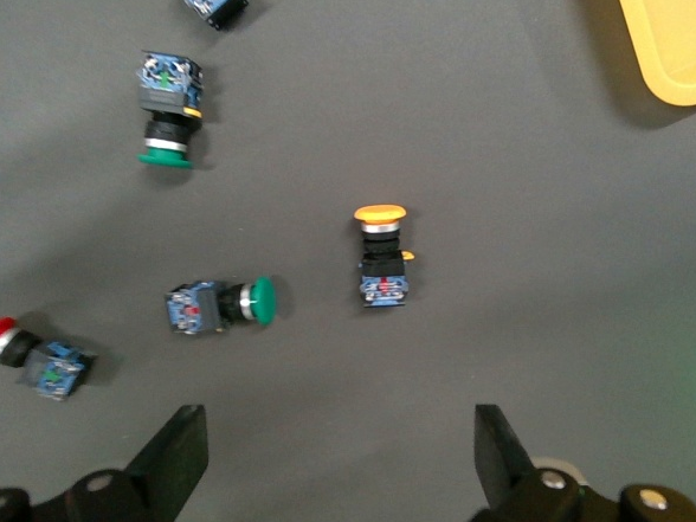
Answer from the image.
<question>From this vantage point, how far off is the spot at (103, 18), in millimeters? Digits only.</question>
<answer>340</answer>
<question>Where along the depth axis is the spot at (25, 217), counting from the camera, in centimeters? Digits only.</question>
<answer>37.4</answer>
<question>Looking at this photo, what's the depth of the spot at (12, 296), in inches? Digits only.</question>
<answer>15.3</answer>
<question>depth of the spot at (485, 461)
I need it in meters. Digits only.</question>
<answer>0.133</answer>
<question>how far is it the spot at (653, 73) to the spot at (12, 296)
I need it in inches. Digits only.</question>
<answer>20.8</answer>
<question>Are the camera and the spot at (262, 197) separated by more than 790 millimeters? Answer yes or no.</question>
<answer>no</answer>
